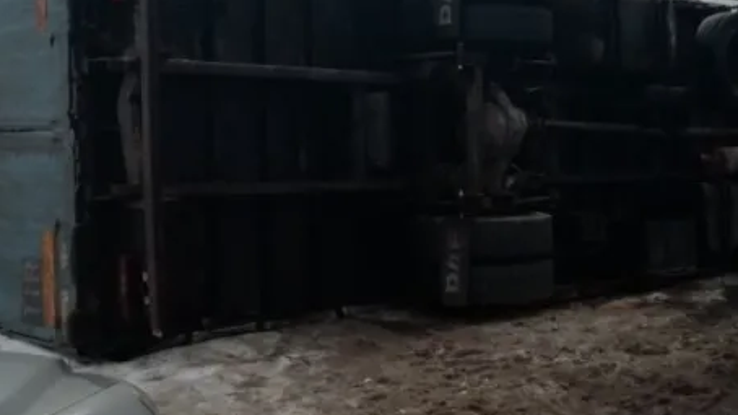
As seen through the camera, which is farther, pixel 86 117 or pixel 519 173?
pixel 519 173

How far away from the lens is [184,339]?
711 cm

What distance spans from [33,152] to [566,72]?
14.5ft

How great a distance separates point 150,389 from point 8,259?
76.7 inches

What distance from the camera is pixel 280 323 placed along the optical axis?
7665 millimetres

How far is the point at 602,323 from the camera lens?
772cm

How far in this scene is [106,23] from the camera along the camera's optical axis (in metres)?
7.01

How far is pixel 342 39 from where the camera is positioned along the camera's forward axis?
808 cm

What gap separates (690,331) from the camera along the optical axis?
7440 mm

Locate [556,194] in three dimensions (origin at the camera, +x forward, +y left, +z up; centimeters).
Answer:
(884, -154, 11)

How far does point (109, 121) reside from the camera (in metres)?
7.00

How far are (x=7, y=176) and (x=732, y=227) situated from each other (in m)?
6.29

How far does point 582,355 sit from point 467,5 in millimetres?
2766

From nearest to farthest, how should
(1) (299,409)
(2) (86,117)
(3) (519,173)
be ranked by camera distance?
1. (1) (299,409)
2. (2) (86,117)
3. (3) (519,173)

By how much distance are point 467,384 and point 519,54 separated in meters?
3.02

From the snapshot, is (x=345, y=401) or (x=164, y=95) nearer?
(x=345, y=401)

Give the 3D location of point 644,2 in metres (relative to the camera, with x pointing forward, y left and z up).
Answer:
(9.47, -2.45, 1.83)

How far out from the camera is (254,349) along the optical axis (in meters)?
7.05

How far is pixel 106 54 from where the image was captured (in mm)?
6985

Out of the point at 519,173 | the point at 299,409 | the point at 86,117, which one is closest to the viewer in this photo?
the point at 299,409

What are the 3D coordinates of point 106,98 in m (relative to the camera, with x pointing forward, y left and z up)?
(7.00, 1.66, 0.69)

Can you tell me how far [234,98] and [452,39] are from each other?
5.50 feet
